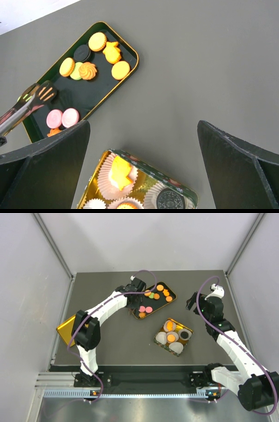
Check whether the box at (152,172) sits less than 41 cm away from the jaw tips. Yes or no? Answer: Yes.
